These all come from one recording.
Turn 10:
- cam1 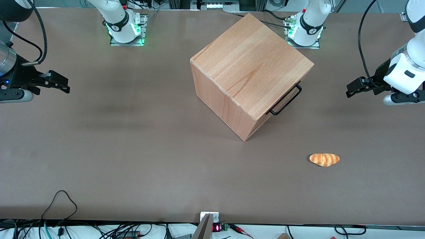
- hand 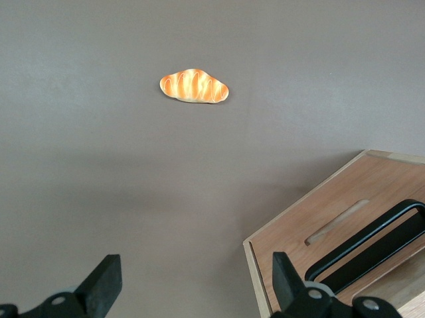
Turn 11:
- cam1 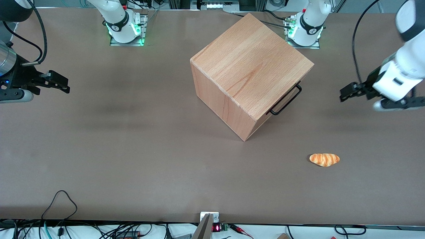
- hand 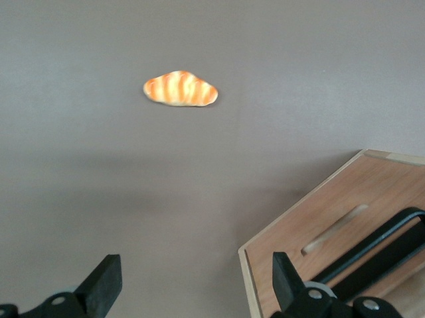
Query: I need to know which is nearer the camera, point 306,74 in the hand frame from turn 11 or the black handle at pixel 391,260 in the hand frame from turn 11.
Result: the black handle at pixel 391,260 in the hand frame from turn 11
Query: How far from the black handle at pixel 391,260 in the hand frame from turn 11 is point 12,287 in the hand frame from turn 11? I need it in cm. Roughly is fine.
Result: roughly 71 centimetres
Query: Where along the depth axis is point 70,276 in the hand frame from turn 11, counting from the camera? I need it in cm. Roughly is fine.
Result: roughly 55 centimetres
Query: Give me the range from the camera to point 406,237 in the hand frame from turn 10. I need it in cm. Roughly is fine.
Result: roughly 29 centimetres
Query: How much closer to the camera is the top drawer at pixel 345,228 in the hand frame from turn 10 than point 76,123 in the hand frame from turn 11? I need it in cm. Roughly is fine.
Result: 13 centimetres
